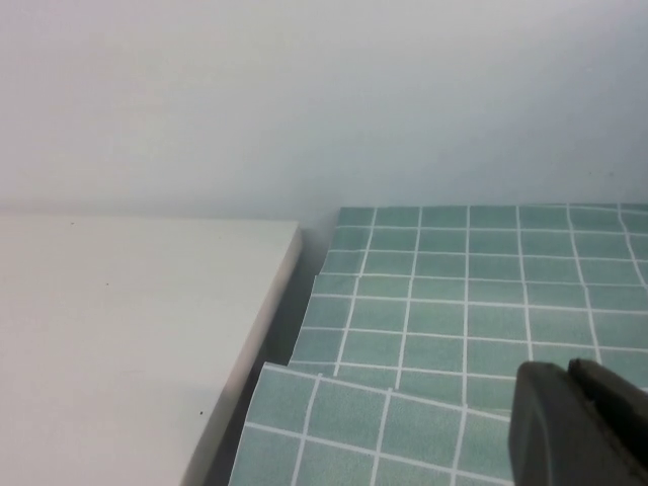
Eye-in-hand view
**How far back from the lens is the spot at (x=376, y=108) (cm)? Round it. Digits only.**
63

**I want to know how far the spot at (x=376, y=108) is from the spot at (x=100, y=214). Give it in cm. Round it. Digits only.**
38

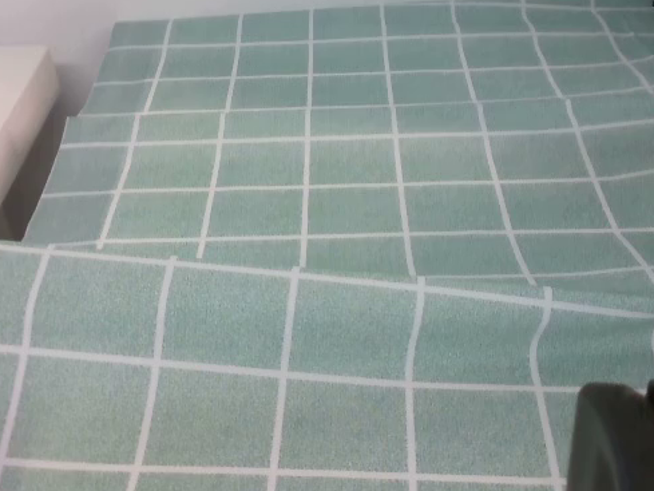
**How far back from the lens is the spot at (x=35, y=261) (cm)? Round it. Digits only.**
32

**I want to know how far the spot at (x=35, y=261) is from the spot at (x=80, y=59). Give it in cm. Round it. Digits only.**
33

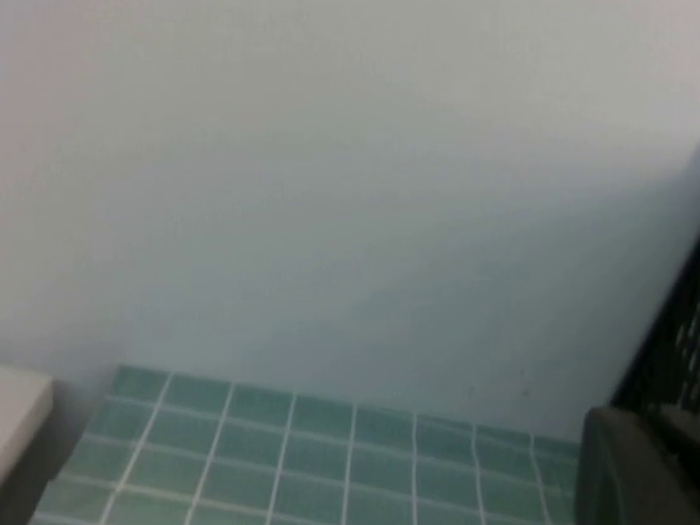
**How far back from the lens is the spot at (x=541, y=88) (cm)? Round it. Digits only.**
49

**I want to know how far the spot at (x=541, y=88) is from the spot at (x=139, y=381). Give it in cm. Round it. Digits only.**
37

